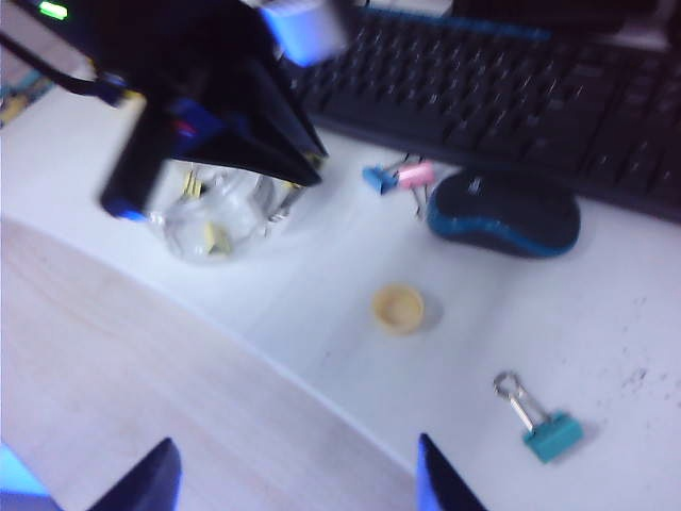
Coming at the teal clip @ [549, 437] from the side nearest the gripper: is that from the right or left in the image?
A: left
B: right
-> A
Which way should the teal clip slide to get farther from the centre of the photo, left or right?
A: right
B: left
-> A
